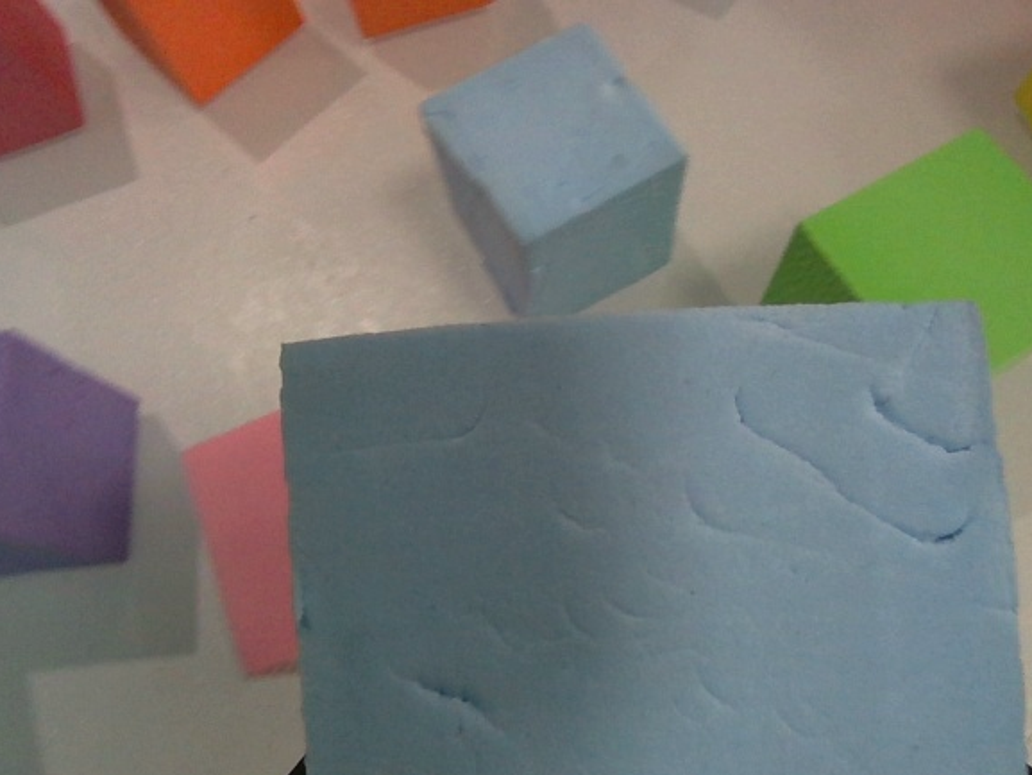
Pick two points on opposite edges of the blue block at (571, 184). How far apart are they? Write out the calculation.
Real size: about 8.0 cm
Edge pixels: (507, 62), (624, 285)
Apparent size = sqrt((624 - 507)^2 + (285 - 62)^2) = 252 px
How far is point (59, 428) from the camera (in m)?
0.213
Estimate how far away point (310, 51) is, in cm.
30.5
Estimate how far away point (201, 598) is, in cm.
23.7
